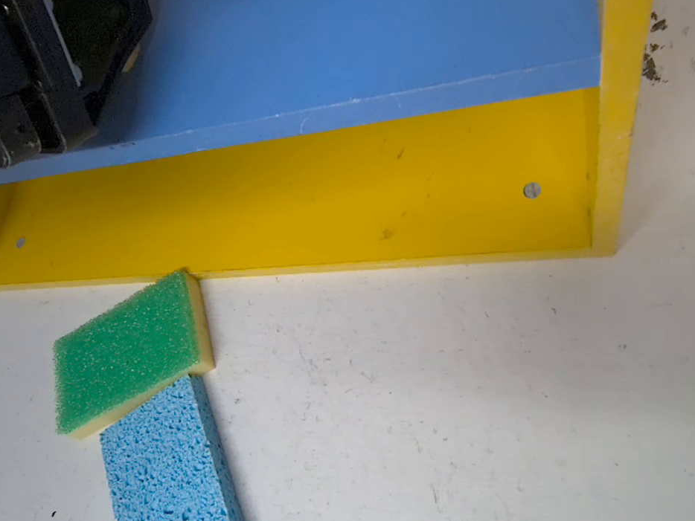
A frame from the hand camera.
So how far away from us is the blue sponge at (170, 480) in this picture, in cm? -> Approximately 30.5 centimeters
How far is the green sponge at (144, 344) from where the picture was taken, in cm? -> Approximately 33.7 centimeters
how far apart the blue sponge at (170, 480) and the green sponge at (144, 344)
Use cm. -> Approximately 8.7 centimeters
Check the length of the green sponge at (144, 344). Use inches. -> Approximately 4.7 inches
